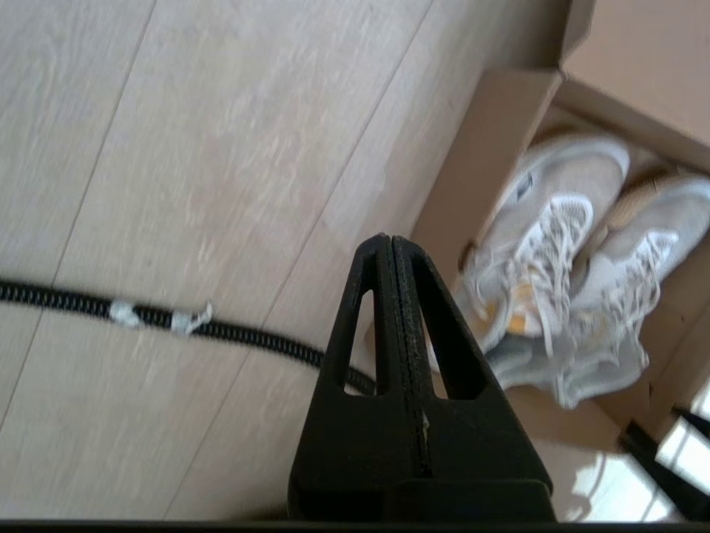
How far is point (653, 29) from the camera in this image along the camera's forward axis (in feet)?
1.190

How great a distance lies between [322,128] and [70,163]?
0.760 ft

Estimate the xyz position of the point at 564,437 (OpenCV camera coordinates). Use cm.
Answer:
(22.2, 18.1, 50.5)

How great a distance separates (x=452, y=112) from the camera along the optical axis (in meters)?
0.472

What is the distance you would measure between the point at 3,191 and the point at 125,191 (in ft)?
0.345

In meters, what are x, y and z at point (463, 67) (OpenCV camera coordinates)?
(0.102, -0.190, 0.458)

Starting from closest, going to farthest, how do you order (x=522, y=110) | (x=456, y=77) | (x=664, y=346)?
(x=522, y=110) < (x=456, y=77) < (x=664, y=346)

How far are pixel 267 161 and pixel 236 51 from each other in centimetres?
9.8

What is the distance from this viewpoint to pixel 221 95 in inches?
16.88

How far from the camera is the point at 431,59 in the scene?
1.479 feet

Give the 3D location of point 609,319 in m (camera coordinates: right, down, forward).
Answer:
(0.248, 0.052, 0.468)

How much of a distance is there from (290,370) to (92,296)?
0.727ft

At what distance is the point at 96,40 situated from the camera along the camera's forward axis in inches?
15.55

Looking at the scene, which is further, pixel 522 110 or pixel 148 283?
pixel 148 283

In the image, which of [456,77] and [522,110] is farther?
[456,77]

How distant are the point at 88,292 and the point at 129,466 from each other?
0.750 ft

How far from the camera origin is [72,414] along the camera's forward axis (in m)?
0.520

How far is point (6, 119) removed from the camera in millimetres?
404

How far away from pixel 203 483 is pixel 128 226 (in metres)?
0.339

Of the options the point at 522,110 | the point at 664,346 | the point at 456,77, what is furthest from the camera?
the point at 664,346

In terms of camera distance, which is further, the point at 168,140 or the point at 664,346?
the point at 664,346

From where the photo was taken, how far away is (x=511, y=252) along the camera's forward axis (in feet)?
1.507

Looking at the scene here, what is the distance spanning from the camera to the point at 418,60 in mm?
449
